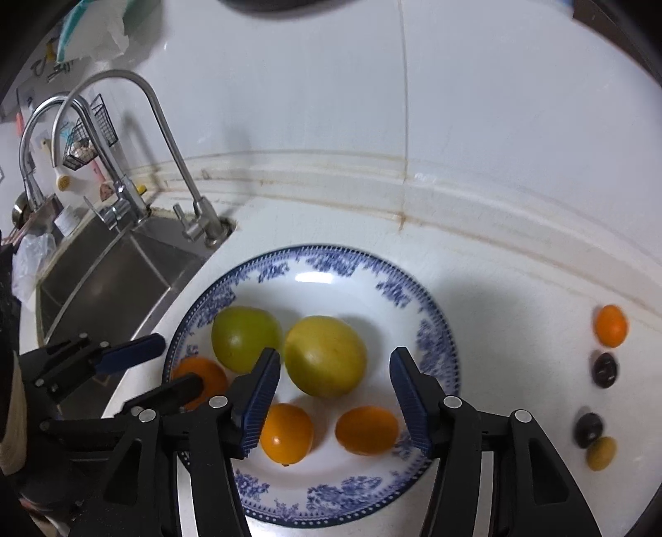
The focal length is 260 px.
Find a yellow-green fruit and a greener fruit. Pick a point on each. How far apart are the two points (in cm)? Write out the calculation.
Yellow-green fruit: at (325, 355), depth ≈ 13.4 cm
Greener fruit: at (244, 338), depth ≈ 14.6 cm
Gap in the image plane ≈ 5.0 cm
Depth gap = 14.6 - 13.4 = 1.2 cm
Distance = √(gap in the image plane² + depth gap²) = √(5.0² + 1.2²) = 5.1 cm
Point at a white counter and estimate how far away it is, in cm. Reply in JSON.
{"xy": [516, 289], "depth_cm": 18.7}
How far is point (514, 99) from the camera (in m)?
0.123
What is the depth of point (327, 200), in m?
0.286
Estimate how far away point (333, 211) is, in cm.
28.2
